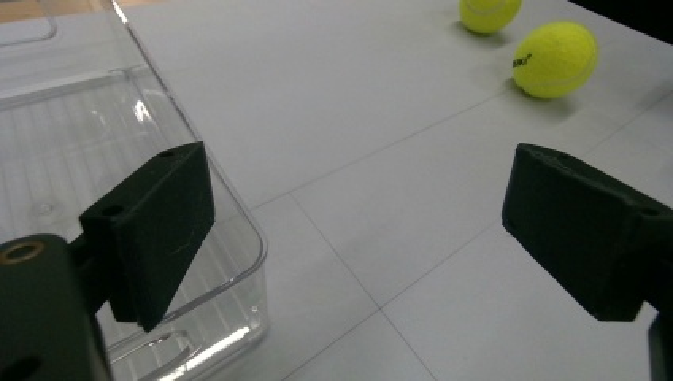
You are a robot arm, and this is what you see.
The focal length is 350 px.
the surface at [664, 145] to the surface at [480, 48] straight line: 19.6 cm
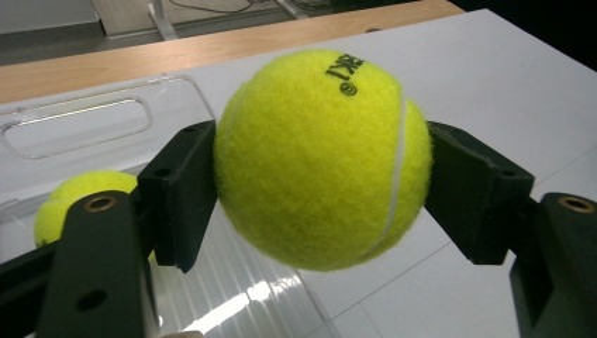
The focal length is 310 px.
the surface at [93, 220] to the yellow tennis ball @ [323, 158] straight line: 5.2 cm
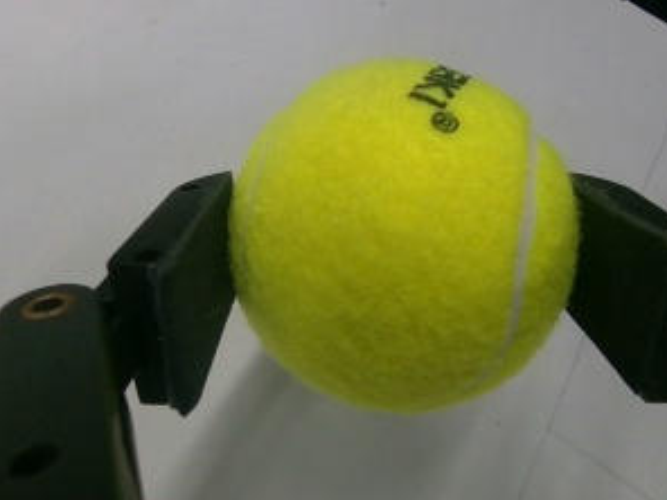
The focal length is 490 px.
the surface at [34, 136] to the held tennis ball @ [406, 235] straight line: 16.7 cm
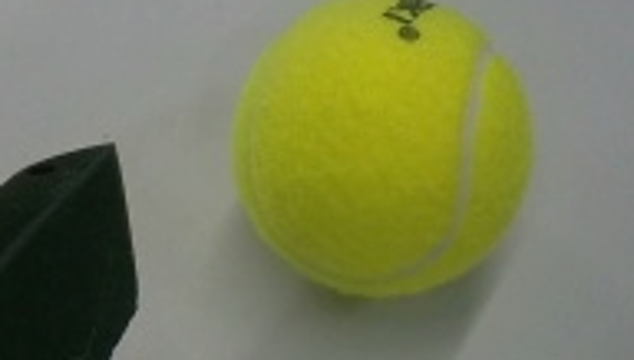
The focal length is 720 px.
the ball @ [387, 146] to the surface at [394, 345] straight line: 6.3 cm
